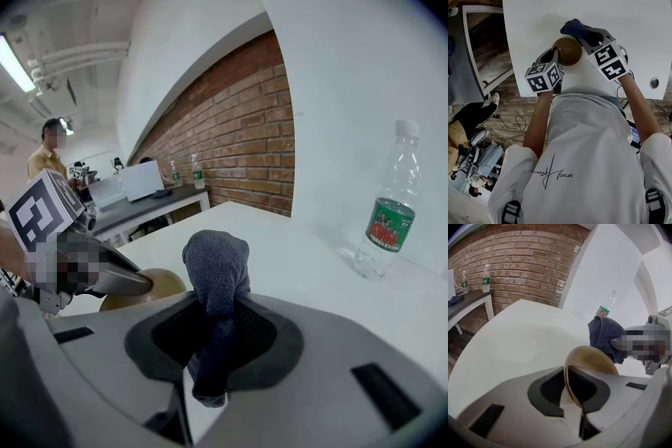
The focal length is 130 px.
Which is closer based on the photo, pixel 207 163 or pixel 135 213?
pixel 135 213

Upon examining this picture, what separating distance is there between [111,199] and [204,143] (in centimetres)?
103.3

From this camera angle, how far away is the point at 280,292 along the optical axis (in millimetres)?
167

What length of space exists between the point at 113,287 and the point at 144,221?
638 millimetres

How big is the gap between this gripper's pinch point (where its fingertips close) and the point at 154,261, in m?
0.208

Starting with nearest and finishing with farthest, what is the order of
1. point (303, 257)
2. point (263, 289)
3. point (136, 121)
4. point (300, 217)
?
point (263, 289), point (303, 257), point (300, 217), point (136, 121)

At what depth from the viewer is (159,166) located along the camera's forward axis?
144.9 cm

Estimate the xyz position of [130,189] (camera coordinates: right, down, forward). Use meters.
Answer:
(-0.681, -0.254, 0.816)

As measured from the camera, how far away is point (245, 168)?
607 millimetres

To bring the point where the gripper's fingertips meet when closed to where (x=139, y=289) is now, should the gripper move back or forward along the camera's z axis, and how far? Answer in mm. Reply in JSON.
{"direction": "forward", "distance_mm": 40}

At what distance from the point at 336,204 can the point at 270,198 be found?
1.132 ft

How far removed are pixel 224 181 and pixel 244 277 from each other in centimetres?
70.8

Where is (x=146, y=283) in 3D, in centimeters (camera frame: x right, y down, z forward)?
(-10.6, 8.2, 15.7)

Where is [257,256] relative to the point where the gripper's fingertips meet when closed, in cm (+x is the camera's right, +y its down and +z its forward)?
(7.6, 0.6, 13.4)

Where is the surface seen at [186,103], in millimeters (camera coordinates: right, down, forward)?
(-236, -809, 677)

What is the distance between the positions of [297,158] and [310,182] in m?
0.063

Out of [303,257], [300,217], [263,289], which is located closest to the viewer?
[263,289]

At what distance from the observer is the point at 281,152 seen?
1.475ft

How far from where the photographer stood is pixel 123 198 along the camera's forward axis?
109.2 cm

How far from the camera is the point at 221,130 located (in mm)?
602

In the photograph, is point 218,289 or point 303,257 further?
point 303,257

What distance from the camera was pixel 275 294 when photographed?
0.166m

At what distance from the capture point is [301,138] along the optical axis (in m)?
0.243

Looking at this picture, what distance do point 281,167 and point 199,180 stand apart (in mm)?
529

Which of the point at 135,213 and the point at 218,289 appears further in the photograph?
the point at 135,213

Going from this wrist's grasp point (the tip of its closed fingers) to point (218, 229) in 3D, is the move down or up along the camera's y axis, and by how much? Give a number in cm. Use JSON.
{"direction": "up", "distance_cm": 4.1}

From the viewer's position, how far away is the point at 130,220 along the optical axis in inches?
23.95
